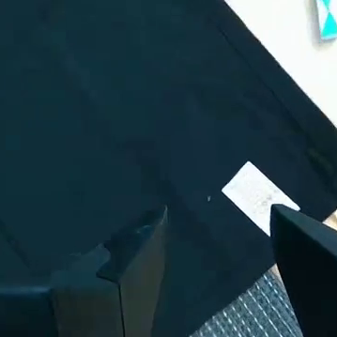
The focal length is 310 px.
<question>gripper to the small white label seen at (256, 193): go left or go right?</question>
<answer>right</answer>
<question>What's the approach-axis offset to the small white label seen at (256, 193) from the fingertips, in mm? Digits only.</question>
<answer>78</answer>
